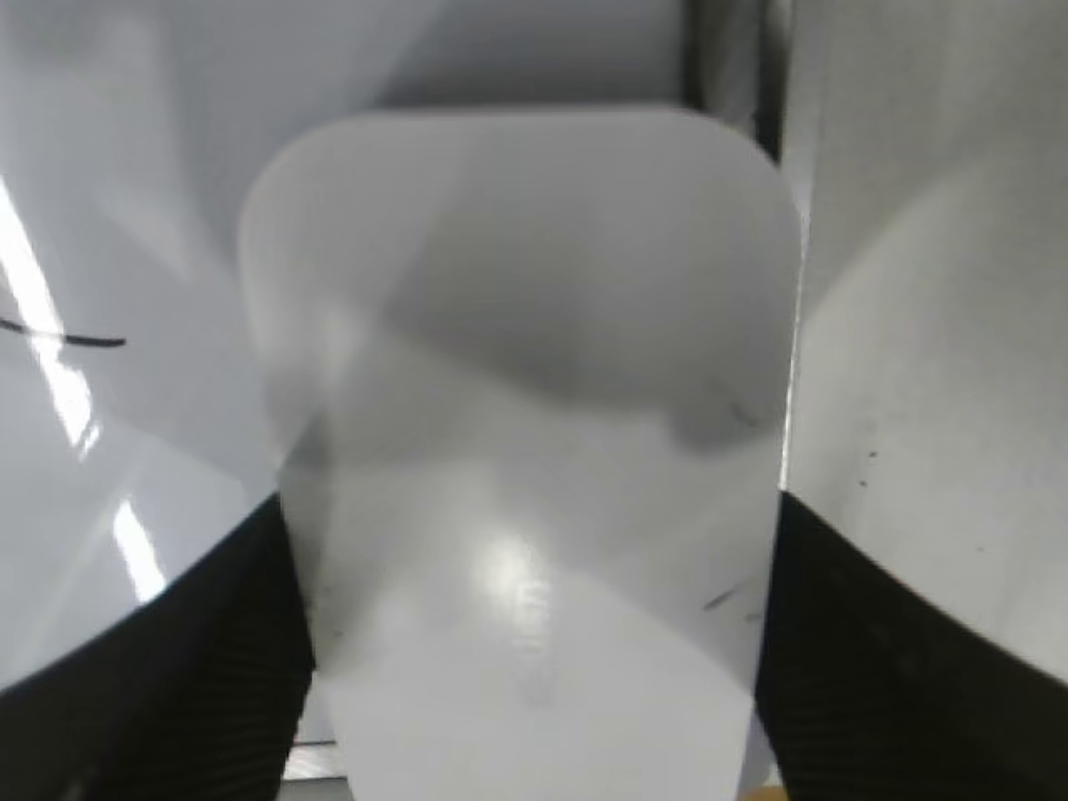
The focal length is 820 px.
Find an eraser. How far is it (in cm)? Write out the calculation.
Pixel: (528, 433)
Endpoints: (292, 453), (780, 453)
Span in pixels = 780 - 292 = 488 px
Actual span: about 5.7 cm
Depth = focal length * actual span / span in pixels = 820 * 5.7 / 488 = 9.6 cm
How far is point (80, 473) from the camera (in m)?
0.136
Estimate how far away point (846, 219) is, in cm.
12.3
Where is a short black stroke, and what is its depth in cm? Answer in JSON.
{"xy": [67, 339], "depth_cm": 12.3}
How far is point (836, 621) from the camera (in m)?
0.088
